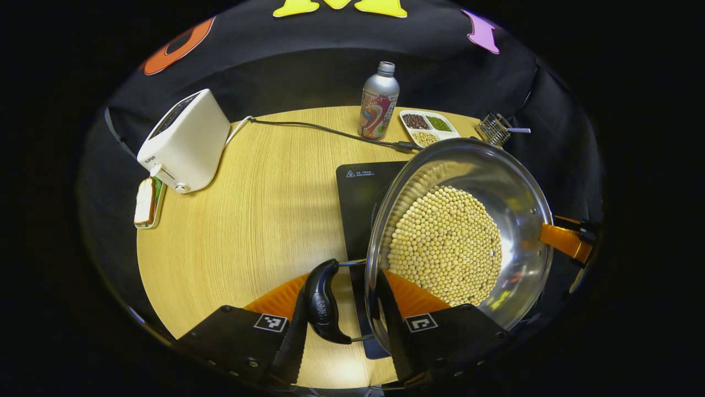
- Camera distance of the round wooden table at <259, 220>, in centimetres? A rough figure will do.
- About 25 centimetres
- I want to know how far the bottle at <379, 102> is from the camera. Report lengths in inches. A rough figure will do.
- About 10 inches
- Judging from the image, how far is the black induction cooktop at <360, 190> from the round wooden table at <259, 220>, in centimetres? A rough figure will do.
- About 17 centimetres
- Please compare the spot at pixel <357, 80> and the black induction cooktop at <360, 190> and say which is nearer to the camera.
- The black induction cooktop at <360, 190>
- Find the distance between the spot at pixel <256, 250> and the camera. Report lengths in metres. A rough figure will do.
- About 0.23 metres
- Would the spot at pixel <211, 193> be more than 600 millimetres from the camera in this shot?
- No
